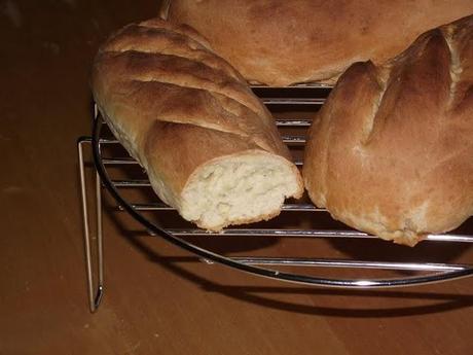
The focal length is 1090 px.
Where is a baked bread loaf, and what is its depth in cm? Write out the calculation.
Position in the image: (192, 126)
Edges: (114, 35), (273, 216)
Size in the image = √((273 - 114)² + (216 - 35)²) = 241 px
True size ≈ 11.6 cm
Distance from the camera = focal length · true size / size in the image = 1090 · 11.6 / 241 = 52.5 cm
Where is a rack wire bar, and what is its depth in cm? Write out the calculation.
Position in the image: (348, 264)
Edges: (206, 260), (469, 267)
Size in the image = √((469 - 206)² + (267 - 260)²) = 263 px
True size ≈ 12.2 cm
Distance from the camera = focal length · true size / size in the image = 1090 · 12.2 / 263 = 50.6 cm
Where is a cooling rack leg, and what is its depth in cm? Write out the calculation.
Position in the image: (87, 246)
Edges: (83, 139), (96, 310)
Size in the image = √((96 - 83)² + (310 - 139)²) = 171 px
True size ≈ 9.6 cm
Distance from the camera = focal length · true size / size in the image = 1090 · 9.6 / 171 = 61.2 cm
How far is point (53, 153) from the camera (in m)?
0.706
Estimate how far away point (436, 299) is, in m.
0.603
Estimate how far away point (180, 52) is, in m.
0.561
